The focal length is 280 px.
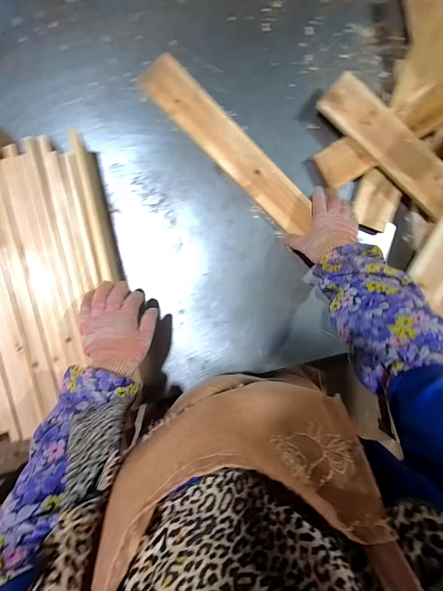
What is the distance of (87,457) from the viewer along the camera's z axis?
258mm

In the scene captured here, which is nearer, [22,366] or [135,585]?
[135,585]

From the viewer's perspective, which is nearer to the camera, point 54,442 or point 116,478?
point 116,478

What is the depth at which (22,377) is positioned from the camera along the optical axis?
47.5 cm

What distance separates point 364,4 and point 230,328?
2.313 ft

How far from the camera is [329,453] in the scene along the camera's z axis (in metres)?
0.203

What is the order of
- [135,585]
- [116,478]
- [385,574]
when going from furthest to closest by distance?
[116,478] > [135,585] > [385,574]

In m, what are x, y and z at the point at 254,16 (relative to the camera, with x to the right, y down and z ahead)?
(0.064, -0.538, 0.546)

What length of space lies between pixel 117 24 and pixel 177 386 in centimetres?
70.5

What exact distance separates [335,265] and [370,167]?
0.821ft

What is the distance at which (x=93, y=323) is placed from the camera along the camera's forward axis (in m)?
0.430

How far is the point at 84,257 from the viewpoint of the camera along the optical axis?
0.478 metres

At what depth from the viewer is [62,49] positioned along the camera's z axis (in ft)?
1.721

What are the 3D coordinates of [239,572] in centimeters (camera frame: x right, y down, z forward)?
(1.0, 15.4, 15.7)

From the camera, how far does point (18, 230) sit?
18.22 inches

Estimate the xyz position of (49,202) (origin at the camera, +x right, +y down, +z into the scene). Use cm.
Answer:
(-28.4, -15.4, 46.6)

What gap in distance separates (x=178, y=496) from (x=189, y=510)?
0.017m

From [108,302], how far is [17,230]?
0.194 metres

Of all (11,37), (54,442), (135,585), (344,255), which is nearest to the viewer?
(135,585)

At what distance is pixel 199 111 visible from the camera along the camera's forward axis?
53.7cm

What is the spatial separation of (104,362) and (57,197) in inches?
11.19

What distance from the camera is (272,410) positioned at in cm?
25.3
